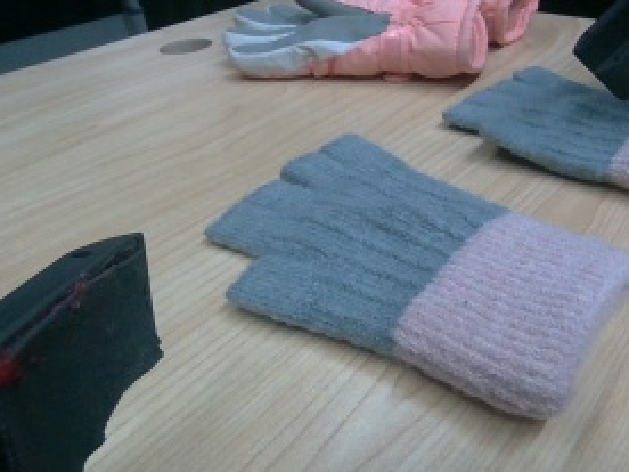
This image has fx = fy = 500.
Query: Work out how far point [276, 256] is from the camera's viewpoint.
Result: 0.197 metres
Query: I'd like to know the distance between point [128, 3] and point [349, 158].
Result: 1.493 metres
Query: Work out how far point [206, 340] is from the camera's viewpoint.
Result: 0.175 metres
Query: Any idea how far point [276, 256] is from point [497, 115]?
Result: 0.155 metres
Query: From where this photo was taken, how far away is point [349, 158]?
Result: 0.242 metres
